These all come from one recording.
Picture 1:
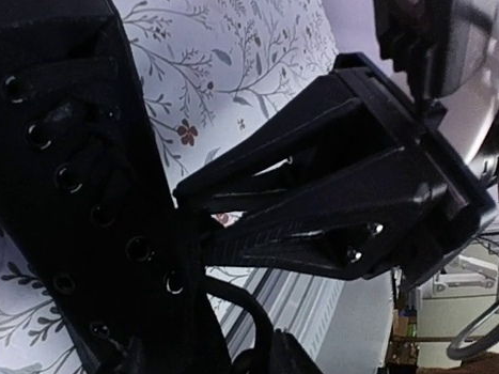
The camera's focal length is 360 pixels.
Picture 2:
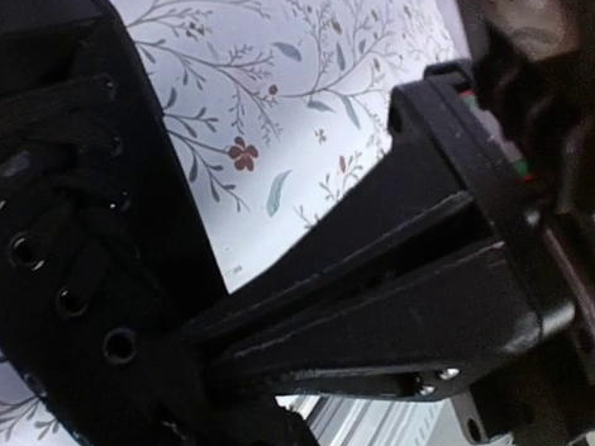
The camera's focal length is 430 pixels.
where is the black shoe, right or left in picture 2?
Left.
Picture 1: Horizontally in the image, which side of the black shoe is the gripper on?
Right.
